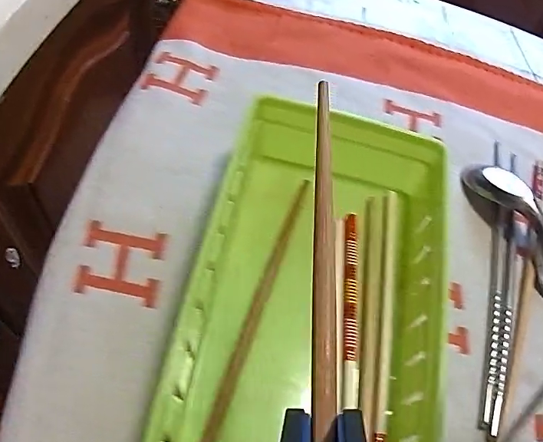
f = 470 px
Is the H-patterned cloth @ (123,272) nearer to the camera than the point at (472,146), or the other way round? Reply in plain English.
Between the point at (472,146) and the H-patterned cloth @ (123,272), the one that comes first in depth is the H-patterned cloth @ (123,272).
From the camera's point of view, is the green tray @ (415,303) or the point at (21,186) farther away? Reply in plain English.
Of the two, the point at (21,186) and the green tray @ (415,303), the farther is the point at (21,186).
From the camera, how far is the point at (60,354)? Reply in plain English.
The point at (60,354) sits 217mm from the camera.
